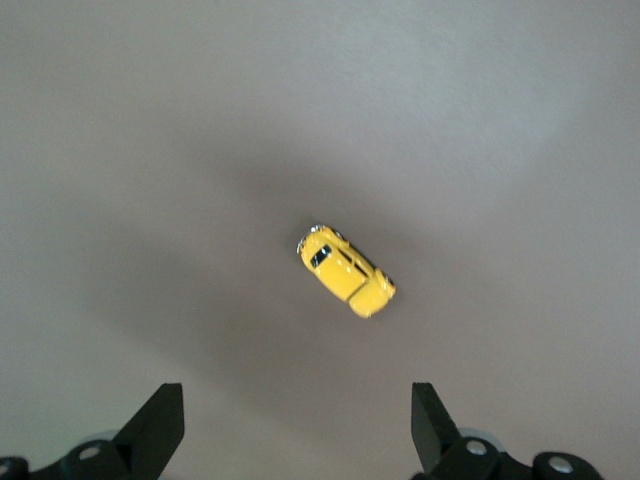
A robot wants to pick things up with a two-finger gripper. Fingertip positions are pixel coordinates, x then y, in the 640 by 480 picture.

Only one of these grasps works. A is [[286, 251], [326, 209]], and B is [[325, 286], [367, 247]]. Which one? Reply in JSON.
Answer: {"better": "B", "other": "slips"}

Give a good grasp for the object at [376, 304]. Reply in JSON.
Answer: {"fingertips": [[325, 291], [367, 241]]}

